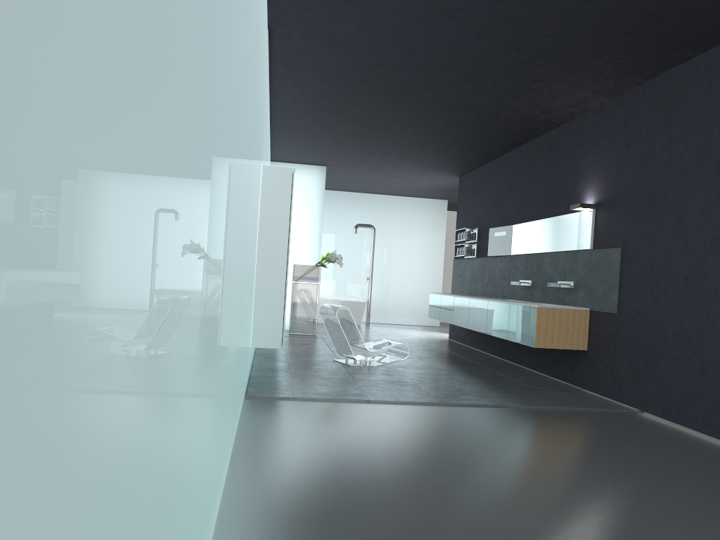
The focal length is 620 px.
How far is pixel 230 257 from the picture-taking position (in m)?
2.99

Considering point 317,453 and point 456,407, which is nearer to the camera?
point 317,453

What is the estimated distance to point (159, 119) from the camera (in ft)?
3.46

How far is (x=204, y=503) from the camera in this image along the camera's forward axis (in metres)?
2.44

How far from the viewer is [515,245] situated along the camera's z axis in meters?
10.8

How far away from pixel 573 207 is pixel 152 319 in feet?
26.6

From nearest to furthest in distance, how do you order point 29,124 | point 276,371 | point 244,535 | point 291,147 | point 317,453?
point 29,124
point 244,535
point 317,453
point 276,371
point 291,147

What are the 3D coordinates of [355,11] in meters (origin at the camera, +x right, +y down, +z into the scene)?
(-0.04, -2.56, 5.87)

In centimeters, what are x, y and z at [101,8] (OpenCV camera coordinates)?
(-28, -30, 69)

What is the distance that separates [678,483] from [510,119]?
20.3ft

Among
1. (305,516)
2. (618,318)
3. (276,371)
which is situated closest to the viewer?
(305,516)

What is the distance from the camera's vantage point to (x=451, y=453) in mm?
4811

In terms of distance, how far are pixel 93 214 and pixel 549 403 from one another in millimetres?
7016

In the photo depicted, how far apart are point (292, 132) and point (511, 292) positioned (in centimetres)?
477

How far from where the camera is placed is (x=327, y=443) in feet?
16.0

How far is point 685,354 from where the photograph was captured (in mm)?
6293

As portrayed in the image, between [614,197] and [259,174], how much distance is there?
4426 mm

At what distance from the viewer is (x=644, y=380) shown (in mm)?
6953

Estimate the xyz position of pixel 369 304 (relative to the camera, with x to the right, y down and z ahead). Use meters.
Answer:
(0.27, 0.57, 17.44)

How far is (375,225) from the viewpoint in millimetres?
18196

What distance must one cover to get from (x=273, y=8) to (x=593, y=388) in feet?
19.3

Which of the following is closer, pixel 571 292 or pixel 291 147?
pixel 571 292
